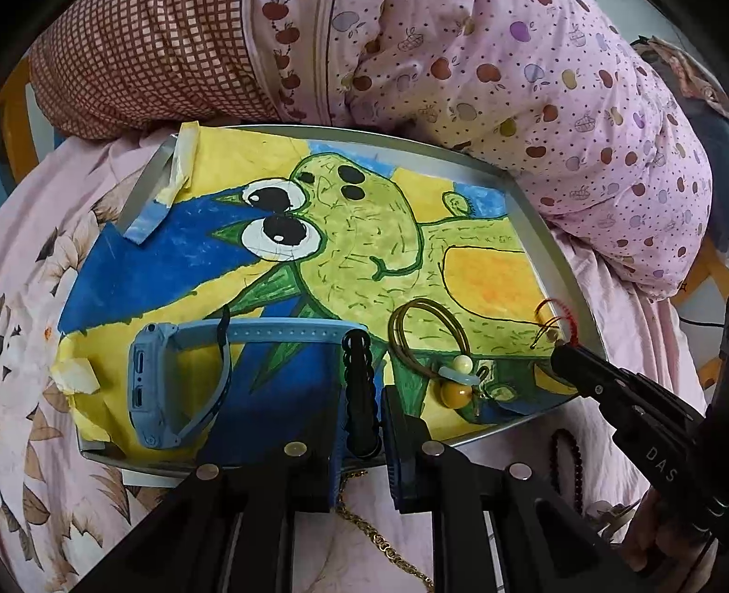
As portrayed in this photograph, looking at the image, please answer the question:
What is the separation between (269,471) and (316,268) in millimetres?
135

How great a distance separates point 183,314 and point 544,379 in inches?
9.69

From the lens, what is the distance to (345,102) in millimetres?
238

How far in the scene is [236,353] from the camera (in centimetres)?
14.1

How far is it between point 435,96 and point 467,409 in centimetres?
24.2

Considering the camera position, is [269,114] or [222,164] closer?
[222,164]

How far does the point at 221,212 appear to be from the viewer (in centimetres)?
18.8

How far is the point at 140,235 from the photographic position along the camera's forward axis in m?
0.138

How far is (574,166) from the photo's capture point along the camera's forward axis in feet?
0.692

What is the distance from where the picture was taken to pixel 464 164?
274 millimetres

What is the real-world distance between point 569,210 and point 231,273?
35.9cm

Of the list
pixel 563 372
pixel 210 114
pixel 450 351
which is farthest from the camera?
pixel 210 114

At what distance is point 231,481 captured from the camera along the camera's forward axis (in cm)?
6.1

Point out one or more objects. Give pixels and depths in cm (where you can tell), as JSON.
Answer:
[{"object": "brown cord necklace", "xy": [428, 332]}, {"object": "blue watch", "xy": [180, 379]}, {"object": "gold chain", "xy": [386, 547]}, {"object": "black beaded bracelet", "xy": [359, 369]}, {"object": "tray", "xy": [573, 294], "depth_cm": 21.3}]

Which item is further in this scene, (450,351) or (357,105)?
(357,105)

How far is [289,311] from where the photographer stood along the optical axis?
0.530ft

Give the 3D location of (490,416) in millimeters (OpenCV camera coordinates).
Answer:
(78, 72, 152)

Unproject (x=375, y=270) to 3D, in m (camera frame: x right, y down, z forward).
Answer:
(0.007, -0.017, 0.194)
